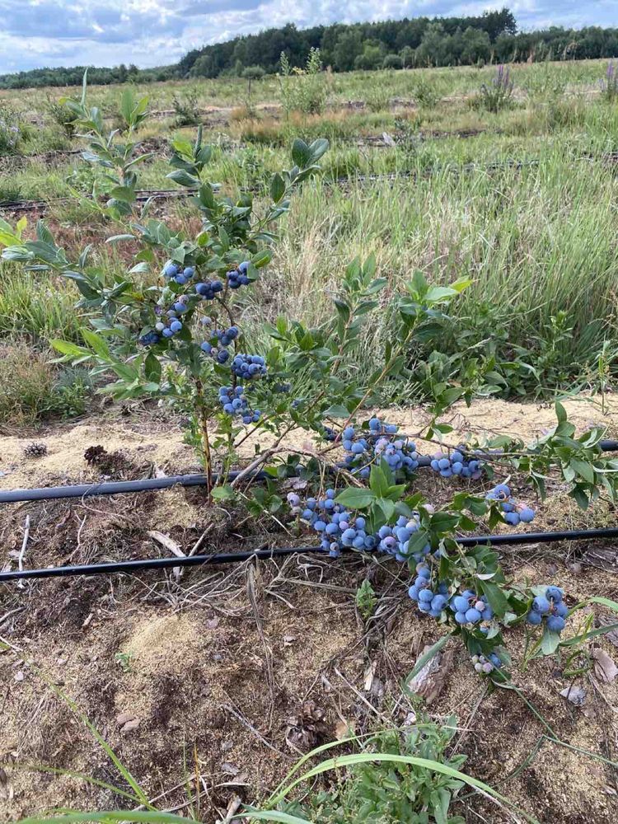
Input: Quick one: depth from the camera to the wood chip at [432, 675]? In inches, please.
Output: 37.7
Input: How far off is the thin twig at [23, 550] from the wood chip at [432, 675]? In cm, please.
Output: 62.1
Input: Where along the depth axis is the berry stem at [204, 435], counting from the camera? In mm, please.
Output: 1137
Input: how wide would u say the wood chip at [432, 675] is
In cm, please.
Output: 3.2
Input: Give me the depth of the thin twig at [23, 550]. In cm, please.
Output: 116.2
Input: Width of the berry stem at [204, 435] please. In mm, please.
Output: 8
